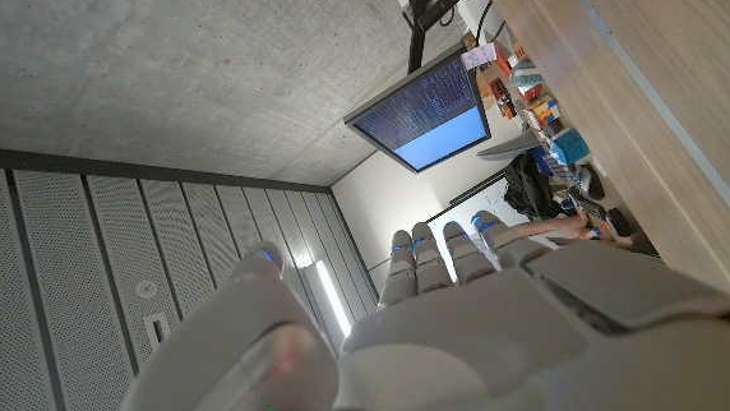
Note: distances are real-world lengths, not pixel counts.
- distance from pixel (x=351, y=226) to pixel (x=121, y=328): 1.89 meters
- 3D dist pixel (x=457, y=160) to pixel (x=180, y=155): 1.96 meters
- pixel (x=121, y=328) or pixel (x=180, y=155) farther away: pixel (x=180, y=155)
- pixel (x=457, y=160) camera range: 2.38 meters
- pixel (x=360, y=8) depth from viewpoint: 1.32 meters
- pixel (x=351, y=226) camera depth: 2.81 meters
